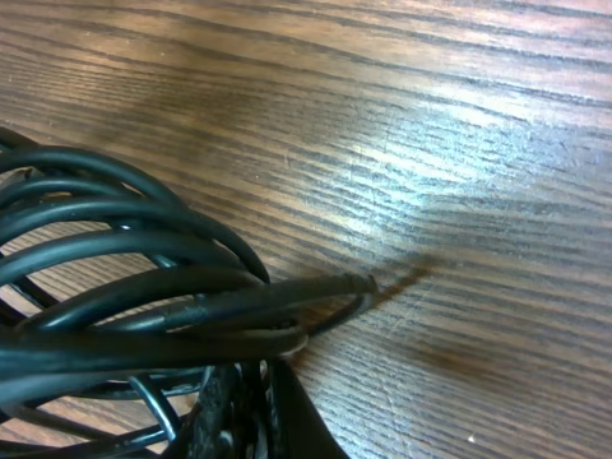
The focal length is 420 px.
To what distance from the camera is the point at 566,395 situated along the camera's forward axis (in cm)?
11.5

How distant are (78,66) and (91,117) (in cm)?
2.4

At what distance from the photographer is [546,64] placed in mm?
118

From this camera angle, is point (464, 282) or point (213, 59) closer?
point (464, 282)

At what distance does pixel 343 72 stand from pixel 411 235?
0.183 feet

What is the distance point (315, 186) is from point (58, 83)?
0.414ft

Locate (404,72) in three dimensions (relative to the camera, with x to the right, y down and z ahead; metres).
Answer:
(0.030, -0.048, 0.128)

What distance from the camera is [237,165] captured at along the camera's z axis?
144 millimetres

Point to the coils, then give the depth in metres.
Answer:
(79,273), 0.164 metres

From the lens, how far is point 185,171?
0.150 m

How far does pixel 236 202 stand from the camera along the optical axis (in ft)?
0.471

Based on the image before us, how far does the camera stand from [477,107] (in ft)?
0.401

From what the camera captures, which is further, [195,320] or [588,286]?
[588,286]

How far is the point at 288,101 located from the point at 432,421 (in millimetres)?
109

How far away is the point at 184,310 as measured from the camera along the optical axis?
0.068 metres

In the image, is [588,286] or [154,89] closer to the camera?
[588,286]

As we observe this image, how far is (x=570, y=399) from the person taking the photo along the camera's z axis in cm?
11.5

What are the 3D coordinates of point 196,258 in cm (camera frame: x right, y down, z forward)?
(-2.2, 0.6, 8.1)
